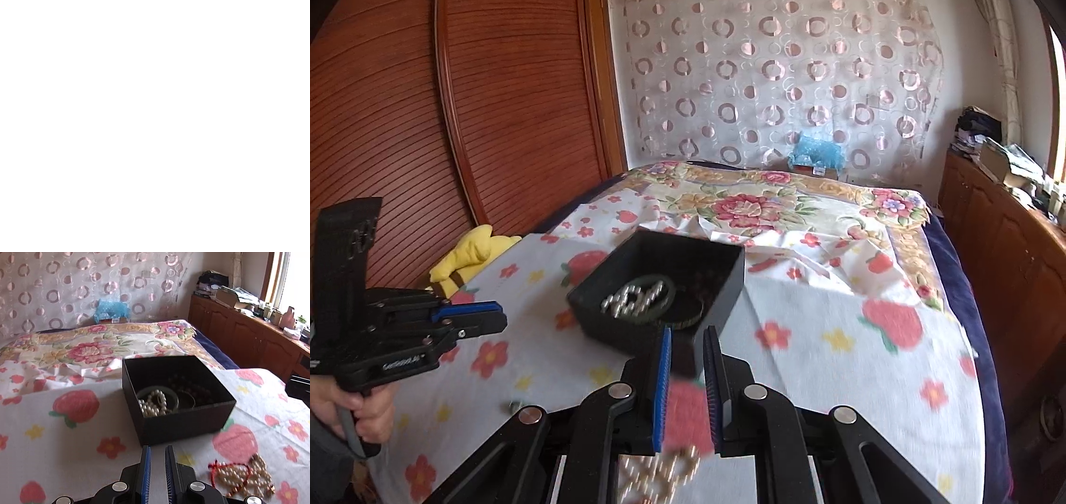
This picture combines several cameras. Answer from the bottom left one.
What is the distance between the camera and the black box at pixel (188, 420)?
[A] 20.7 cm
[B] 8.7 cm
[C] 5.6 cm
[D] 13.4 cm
A
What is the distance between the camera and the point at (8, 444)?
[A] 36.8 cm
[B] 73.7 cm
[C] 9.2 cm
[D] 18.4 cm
D
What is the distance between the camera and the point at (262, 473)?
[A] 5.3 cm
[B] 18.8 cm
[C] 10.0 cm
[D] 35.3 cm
B
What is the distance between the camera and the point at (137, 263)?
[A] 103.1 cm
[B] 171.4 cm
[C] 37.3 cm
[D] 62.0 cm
B
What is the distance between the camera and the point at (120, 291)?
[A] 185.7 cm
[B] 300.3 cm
A
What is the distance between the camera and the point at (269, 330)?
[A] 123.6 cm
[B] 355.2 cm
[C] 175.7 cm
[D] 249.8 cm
A
